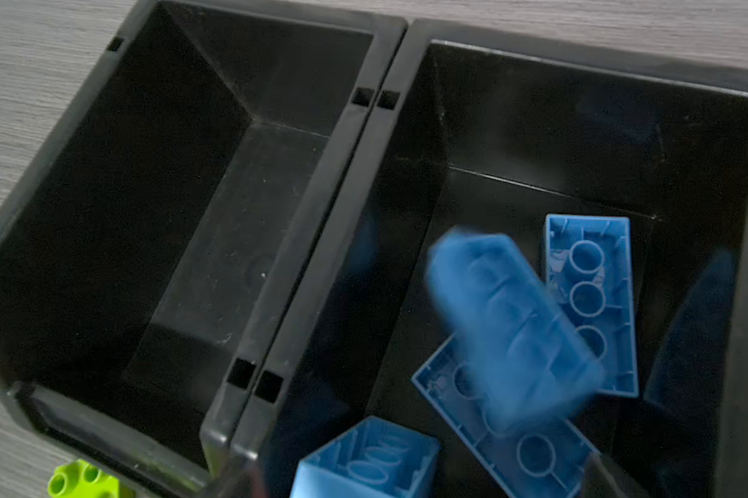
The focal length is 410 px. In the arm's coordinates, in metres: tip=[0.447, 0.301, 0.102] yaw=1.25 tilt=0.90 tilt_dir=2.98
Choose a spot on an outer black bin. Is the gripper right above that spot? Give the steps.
Outer black bin: pixel (117, 295)
Going straight down, the gripper lands at: (459, 457)
Error right in the image ≈ -0.151 m
Error up in the image ≈ 0.064 m
Image right, in the arm's axes = (cos(yaw), sin(yaw)) = (cos(1.25), sin(1.25)) = (0.315, 0.949)
Image up, in the arm's axes = (-sin(yaw), cos(yaw)) = (-0.949, 0.315)
Move = error right · image right + error up · image up = -0.151 · (0.315, 0.949) + 0.064 · (-0.949, 0.315) = (-0.108, -0.123) m
Target = tip + move = (0.447, 0.301) + (-0.108, -0.123) = (0.339, 0.178) m
Distance to move = √((-0.108)² + (-0.123)²) = 0.164 m
Lined up (within 0.02 m)? 0.164 ≥ 0.02, so no
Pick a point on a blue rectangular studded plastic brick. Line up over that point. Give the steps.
Blue rectangular studded plastic brick: pixel (363, 481)
Going straight down, the gripper lands at: (459, 457)
Error right in the image ≈ -0.019 m
Error up in the image ≈ -0.003 m
Image right, in the arm's axes = (cos(yaw), sin(yaw)) = (cos(1.25), sin(1.25)) = (0.315, 0.949)
Image up, in the arm's axes = (-sin(yaw), cos(yaw)) = (-0.949, 0.315)
Move = error right · image right + error up · image up = -0.019 · (0.315, 0.949) + (-0.003) · (-0.949, 0.315) = (-0.003, -0.019) m
Target = tip + move = (0.447, 0.301) + (-0.003, -0.019) = (0.444, 0.282) m
Distance to move = √((-0.003)² + (-0.019)²) = 0.019 m
Lined up before the move (within 0.02 m)? 0.019 < 0.02, so yes
